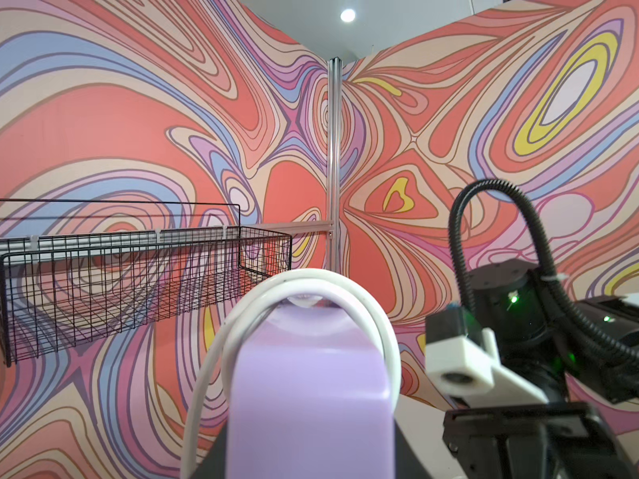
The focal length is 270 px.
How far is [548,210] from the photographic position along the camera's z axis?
624 millimetres

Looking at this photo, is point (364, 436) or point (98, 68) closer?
point (364, 436)

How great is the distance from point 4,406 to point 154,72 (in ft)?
1.72

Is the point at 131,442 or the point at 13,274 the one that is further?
the point at 131,442

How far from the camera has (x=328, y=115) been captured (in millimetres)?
909

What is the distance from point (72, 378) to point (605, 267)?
993 mm

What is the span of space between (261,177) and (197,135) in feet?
0.62

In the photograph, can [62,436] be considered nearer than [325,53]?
Yes

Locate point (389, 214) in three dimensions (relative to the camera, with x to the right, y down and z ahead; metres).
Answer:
(0.213, -0.071, 0.832)

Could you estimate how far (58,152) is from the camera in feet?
1.20

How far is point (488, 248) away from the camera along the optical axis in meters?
0.69

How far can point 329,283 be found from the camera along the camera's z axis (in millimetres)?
92

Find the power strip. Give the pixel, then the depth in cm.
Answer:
[306,397], 5.2 cm

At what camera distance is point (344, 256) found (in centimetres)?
93.6

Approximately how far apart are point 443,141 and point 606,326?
23.03 inches

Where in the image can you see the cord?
[315, 278]

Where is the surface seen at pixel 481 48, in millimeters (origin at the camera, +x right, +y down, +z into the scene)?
(392, -437, 670)

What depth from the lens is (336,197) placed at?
0.93m

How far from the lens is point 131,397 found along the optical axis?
464mm
